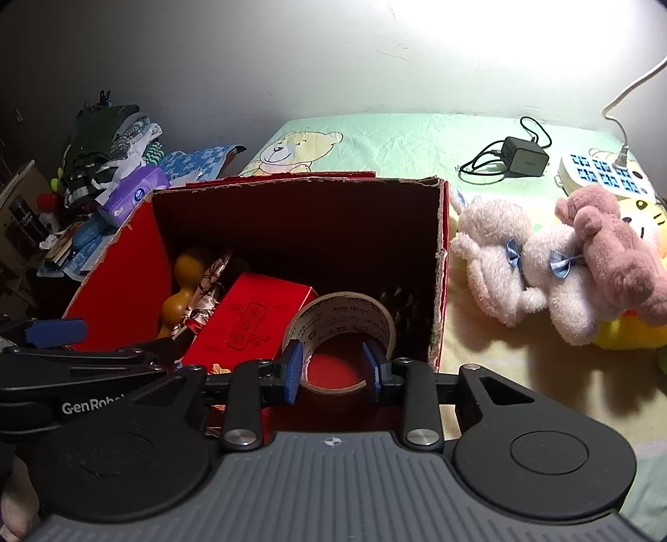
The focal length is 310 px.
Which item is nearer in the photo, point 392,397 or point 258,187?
point 392,397

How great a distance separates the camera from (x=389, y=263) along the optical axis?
0.28 m

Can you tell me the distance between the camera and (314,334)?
264 mm

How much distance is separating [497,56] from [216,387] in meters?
0.65

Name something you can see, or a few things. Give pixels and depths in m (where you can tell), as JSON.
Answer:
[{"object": "power strip", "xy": [605, 177]}, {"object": "pine cone", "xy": [400, 296], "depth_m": 0.242}, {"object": "red gift box", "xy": [254, 321], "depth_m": 0.259}, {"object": "orange gourd", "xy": [184, 288], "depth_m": 0.316}, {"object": "red cardboard box", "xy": [121, 271], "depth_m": 0.258}, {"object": "charger", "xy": [523, 156], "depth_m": 0.356}]

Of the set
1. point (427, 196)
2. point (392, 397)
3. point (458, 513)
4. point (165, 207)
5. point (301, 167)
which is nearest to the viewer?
point (458, 513)

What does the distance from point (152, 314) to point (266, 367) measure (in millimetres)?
278

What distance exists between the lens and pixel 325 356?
0.27 m

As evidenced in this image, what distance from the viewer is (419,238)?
24.4cm

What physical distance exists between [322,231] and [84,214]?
0.72m

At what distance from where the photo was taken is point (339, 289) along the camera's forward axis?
1.058 feet

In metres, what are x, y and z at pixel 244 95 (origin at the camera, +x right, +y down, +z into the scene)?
(-0.213, -0.418, 0.630)

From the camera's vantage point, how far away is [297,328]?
0.780 ft

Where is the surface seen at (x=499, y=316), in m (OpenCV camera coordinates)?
(0.140, 0.038, 0.236)

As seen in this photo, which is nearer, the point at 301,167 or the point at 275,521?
the point at 275,521

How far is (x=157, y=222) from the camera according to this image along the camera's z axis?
0.30 meters

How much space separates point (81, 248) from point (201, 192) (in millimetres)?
540

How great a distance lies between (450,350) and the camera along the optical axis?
25.5 cm
